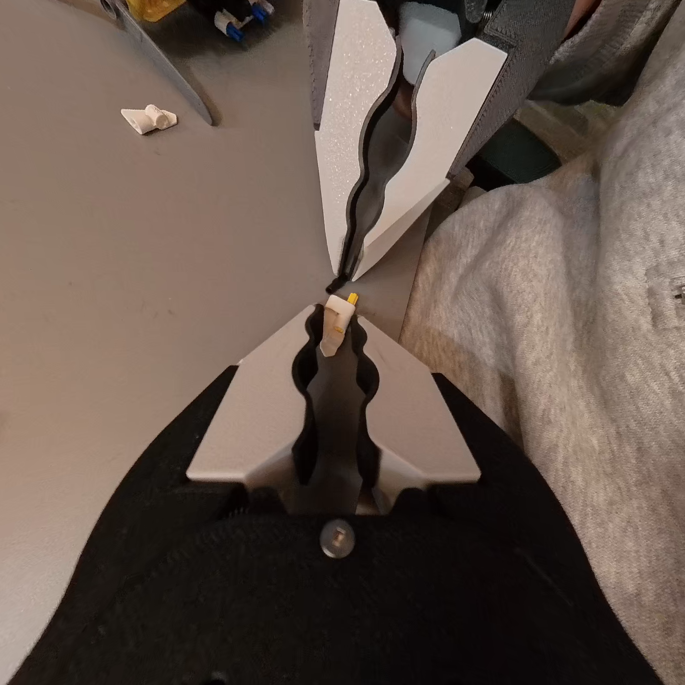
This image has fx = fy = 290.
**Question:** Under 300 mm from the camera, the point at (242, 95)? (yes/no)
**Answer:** yes

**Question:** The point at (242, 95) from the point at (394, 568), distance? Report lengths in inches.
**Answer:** roughly 9.1 in

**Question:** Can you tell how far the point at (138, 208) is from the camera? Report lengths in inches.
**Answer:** roughly 5.4 in

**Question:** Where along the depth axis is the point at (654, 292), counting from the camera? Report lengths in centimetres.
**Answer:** roughly 10.7 cm

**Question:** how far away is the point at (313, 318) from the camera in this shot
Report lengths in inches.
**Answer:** roughly 4.9 in

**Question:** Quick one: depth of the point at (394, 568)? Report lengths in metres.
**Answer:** roughly 0.046 m

